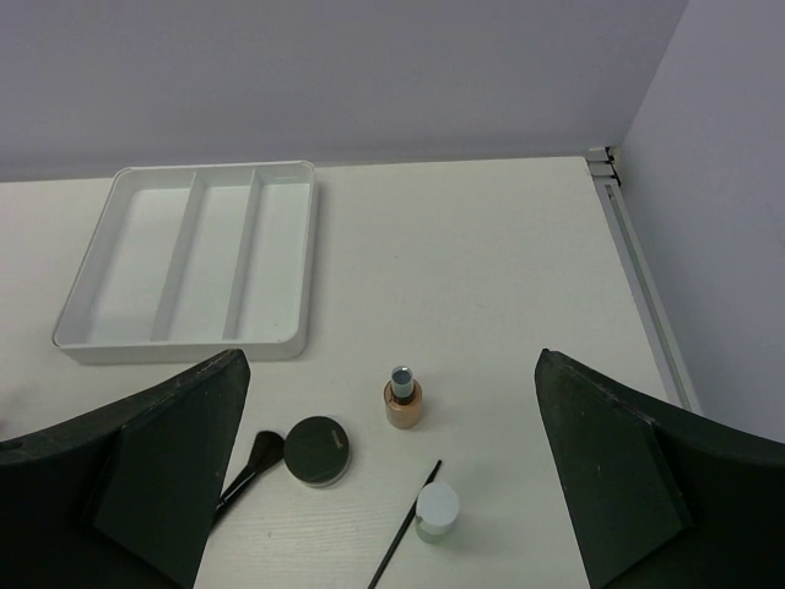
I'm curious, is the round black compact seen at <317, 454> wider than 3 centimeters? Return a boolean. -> True
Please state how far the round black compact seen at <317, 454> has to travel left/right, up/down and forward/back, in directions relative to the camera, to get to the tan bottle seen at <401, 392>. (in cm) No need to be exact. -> 8 centimeters right, 7 centimeters up, 3 centimeters back
